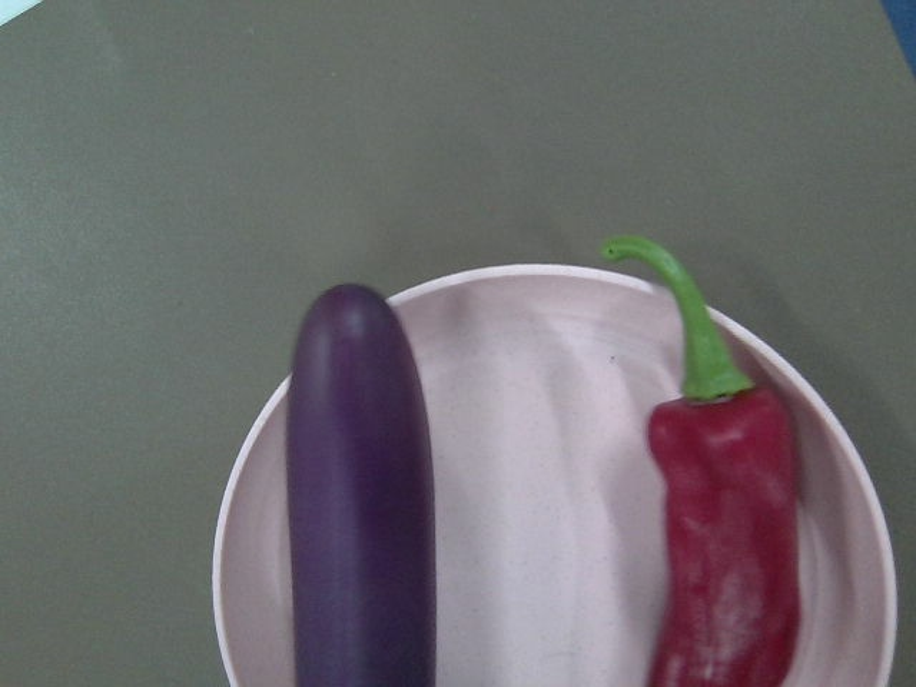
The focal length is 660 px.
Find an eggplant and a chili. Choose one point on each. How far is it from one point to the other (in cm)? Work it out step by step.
Eggplant: at (361, 488), depth ≈ 17.7 cm
Chili: at (723, 531), depth ≈ 18.9 cm
Gap across the image ≈ 10.2 cm
Depth gap = 18.9 − 17.7 = 1.2 cm
Distance = √(gap across the image² + depth gap²) = √(10.2² + 1.2²) = 10.3 cm
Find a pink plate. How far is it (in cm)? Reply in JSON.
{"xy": [544, 474], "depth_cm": 21.7}
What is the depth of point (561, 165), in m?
0.216
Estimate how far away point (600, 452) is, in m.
0.214
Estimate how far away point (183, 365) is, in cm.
23.4
